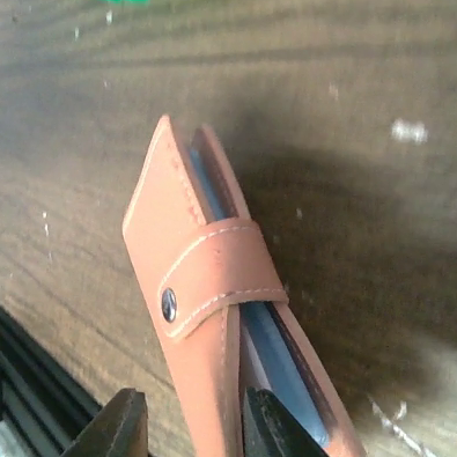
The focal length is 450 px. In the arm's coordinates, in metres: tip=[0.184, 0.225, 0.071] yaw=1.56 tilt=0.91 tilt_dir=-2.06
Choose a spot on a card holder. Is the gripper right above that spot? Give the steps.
Card holder: pixel (204, 265)
Going straight down, the gripper lands at: (219, 407)
Gap right in the picture ≈ -0.013 m
Gap up in the picture ≈ 0.031 m
Picture right, in the arm's axes = (cos(yaw), sin(yaw)) = (cos(1.56), sin(1.56)) = (0.011, 1.000)
Picture up, in the arm's axes = (-sin(yaw), cos(yaw)) = (-1.000, 0.011)
Move = gap right × picture right + gap up × picture up = -0.013 × (0.011, 1.000) + 0.031 × (-1.000, 0.011) = (-0.031, -0.013) m
Target = tip + move = (0.184, 0.225) + (-0.031, -0.013) = (0.153, 0.212) m
Length of the move = √((-0.031)² + (-0.013)²) = 0.034 m
Lined up (within 0.02 m)? 0.034 ≥ 0.02, so no
